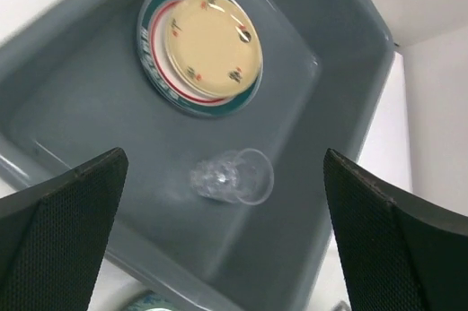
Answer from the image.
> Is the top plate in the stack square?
No, the top plate in the stack is round.
> Exceeds 1in in width: the cup at (231, 176)?
Yes
> camera to the cup at (231, 176) distance pls
Tell me briefly.
The cup at (231, 176) sits about 16.9in away.
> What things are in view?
A grey bin holding a stack of plates and a clear cup, with part of another patterned item outside it and two dark gripper fingers at the edges.
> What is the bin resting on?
It is resting on a white surface.
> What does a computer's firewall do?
It monitors network traffic and blocks connections that aren't allowed.
